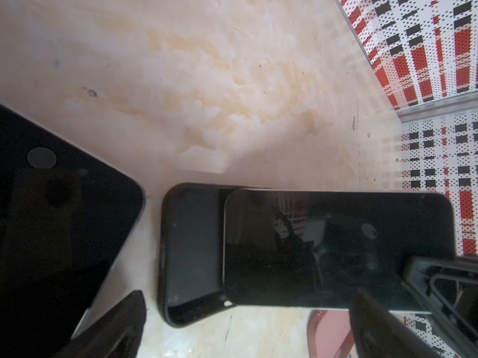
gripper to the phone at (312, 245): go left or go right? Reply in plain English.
Relative to the end effector, the phone at (312, 245) falls on the right.
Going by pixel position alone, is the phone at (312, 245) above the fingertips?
Yes.
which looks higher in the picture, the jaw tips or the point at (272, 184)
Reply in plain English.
The point at (272, 184) is higher in the picture.
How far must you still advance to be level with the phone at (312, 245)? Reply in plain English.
The axial distance from the jaws to the phone at (312, 245) is 4.0 centimeters.
